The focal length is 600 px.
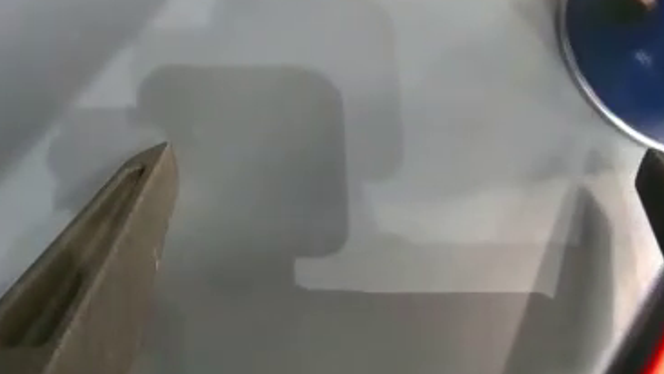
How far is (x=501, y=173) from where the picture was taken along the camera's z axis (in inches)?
5.33

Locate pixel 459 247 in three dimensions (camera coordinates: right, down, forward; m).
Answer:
(0.028, 0.014, 0.131)

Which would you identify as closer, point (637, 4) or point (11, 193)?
point (637, 4)

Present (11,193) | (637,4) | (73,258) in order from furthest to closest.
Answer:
(11,193)
(637,4)
(73,258)

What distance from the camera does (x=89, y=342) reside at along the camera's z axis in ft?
0.28

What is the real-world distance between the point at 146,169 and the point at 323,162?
1.60 inches

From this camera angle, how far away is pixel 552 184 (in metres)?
0.13

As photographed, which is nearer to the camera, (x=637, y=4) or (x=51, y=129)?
(x=637, y=4)

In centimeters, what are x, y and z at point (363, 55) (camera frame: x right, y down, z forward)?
(0.8, -3.2, 14.5)

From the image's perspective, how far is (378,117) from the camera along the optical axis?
0.14 m

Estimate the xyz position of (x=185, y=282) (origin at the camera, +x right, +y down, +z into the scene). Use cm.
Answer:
(-3.1, 2.1, 13.1)

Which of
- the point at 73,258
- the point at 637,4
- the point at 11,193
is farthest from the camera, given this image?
the point at 11,193

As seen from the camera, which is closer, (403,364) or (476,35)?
(403,364)

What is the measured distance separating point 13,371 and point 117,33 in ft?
0.32

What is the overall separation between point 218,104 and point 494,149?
6.5 cm

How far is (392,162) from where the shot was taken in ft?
0.45

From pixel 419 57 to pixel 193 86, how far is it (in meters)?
0.06

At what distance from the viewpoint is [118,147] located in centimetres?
14.0

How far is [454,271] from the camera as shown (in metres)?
0.13

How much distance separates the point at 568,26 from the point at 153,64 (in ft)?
0.33

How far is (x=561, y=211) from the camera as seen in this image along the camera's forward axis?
5.21 inches

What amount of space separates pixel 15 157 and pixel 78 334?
0.07 meters

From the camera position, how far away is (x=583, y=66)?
0.454 ft
